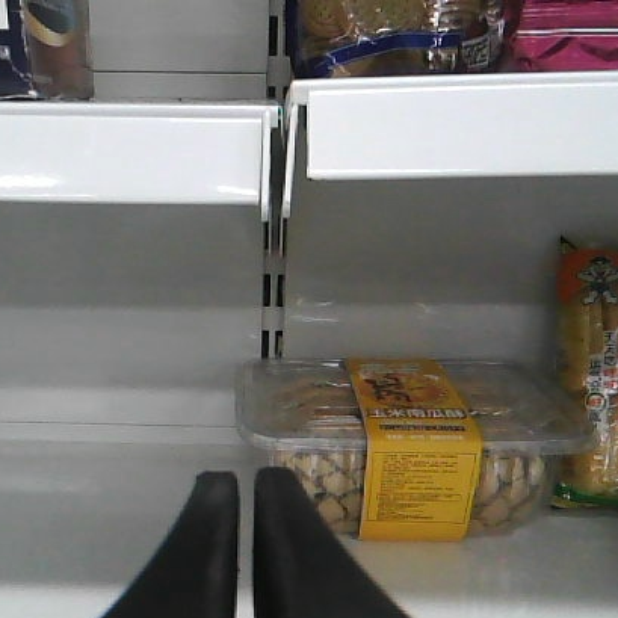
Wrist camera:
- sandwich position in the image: no sandwich in this image
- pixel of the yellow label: (411, 444)
